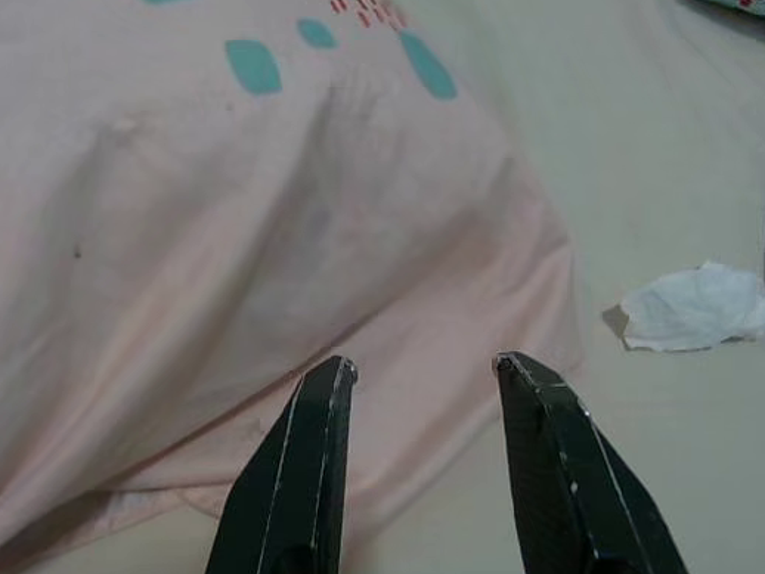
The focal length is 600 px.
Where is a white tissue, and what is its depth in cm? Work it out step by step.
Location: (711, 304)
Endpoints: (693, 270), (708, 347)
Size in the image = √((708 − 693)² + (347 − 270)²) = 78 px
Real size ≈ 4.1 cm
Distance = focal length × real size ÷ size in the image = 600 × 4.1 ÷ 78 = 31.5 cm
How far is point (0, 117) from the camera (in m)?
0.172
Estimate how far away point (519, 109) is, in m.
0.432
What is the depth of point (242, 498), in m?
0.074
